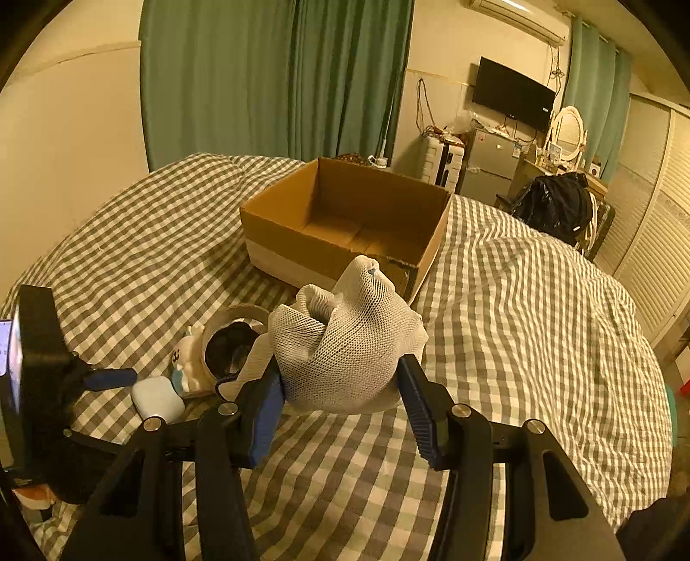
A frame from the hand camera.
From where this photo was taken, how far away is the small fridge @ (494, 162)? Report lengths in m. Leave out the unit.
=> 1.537
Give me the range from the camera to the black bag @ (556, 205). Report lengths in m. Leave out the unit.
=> 0.955
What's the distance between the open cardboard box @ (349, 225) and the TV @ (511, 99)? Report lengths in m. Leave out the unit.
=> 2.171
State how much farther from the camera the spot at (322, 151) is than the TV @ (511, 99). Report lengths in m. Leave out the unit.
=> 0.775
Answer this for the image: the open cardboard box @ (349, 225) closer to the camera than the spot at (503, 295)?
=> no
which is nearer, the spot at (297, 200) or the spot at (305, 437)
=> spot at (305, 437)
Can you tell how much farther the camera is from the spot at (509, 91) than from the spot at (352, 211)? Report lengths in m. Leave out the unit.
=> 0.928
